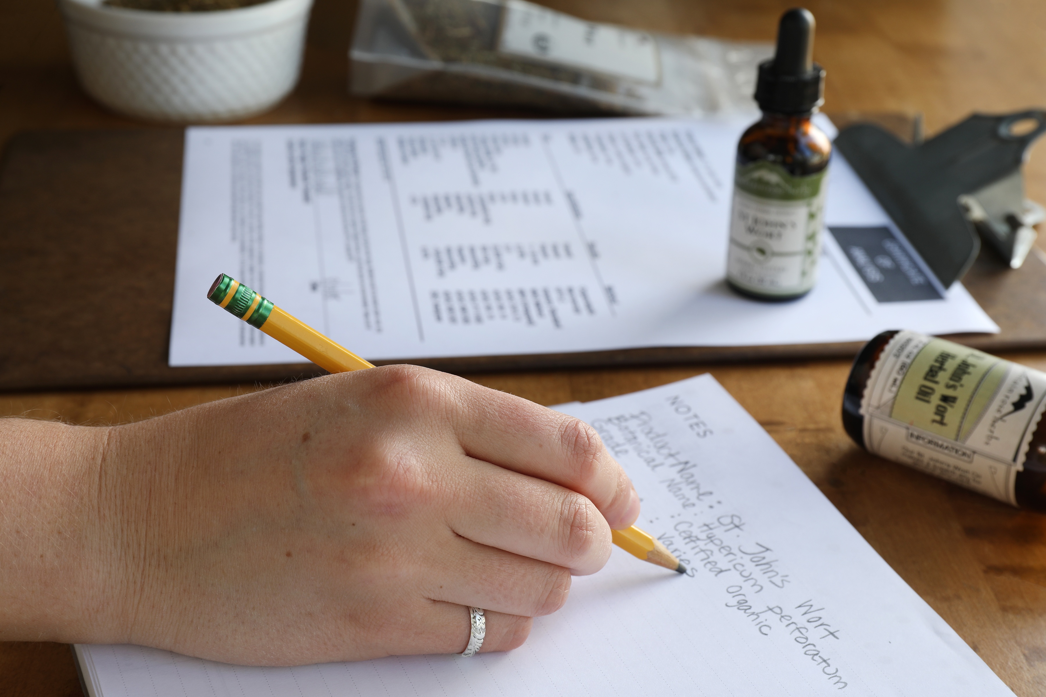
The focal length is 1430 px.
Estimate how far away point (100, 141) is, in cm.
60.1
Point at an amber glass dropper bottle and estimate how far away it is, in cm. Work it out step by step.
Position in the image: (781, 172)
Opposite edges: (767, 298), (798, 10)
Apparent size = √((798 − 767)² + (298 − 10)²) = 290 px
Real size ≈ 9.3 cm
Distance = focal length × real size ÷ apparent size = 1430 × 9.3 ÷ 290 = 45.9 cm
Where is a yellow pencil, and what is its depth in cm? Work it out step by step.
Position in the image: (349, 362)
Opposite edges: (211, 286), (684, 571)
Apparent size = √((684 − 211)² + (571 − 286)²) = 552 px
Real size ≈ 14.3 cm
Distance = focal length × real size ÷ apparent size = 1430 × 14.3 ÷ 552 = 37.0 cm
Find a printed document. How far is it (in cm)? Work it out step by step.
Position in the image: (515, 244)
Opposite edges: (182, 225), (973, 300)
Apparent size = √((973 − 182)² + (300 − 225)²) = 795 px
Real size ≈ 29.3 cm
Distance = focal length × real size ÷ apparent size = 1430 × 29.3 ÷ 795 = 52.7 cm
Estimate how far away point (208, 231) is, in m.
0.532
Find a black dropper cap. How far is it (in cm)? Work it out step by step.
Position in the image: (792, 68)
Opposite edges: (784, 113), (800, 7)
Apparent size = √((800 − 784)² + (113 − 7)²) = 107 px
Real size ≈ 3.3 cm
Distance = focal length × real size ÷ apparent size = 1430 × 3.3 ÷ 107 = 44.1 cm
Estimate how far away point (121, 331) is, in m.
0.473
